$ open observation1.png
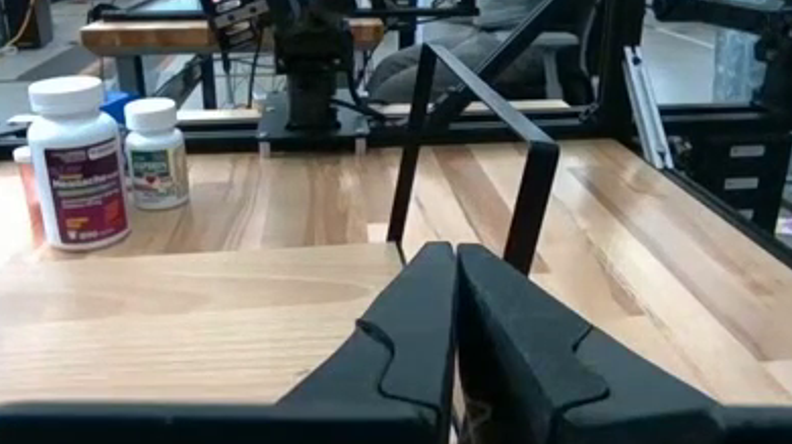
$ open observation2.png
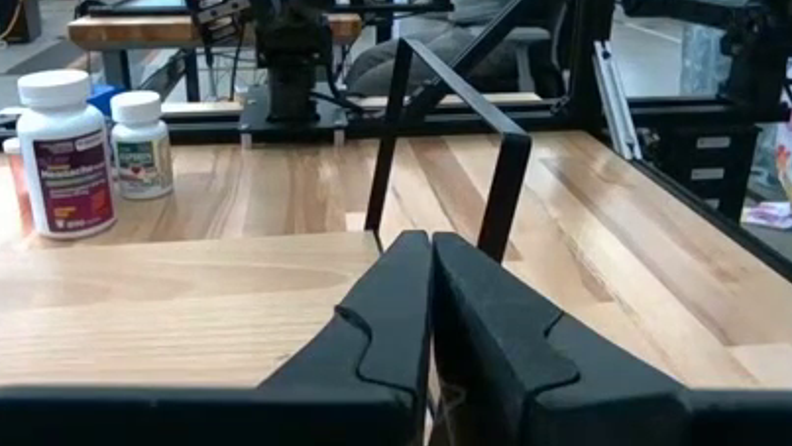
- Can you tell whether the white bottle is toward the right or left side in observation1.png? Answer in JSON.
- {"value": "left"}
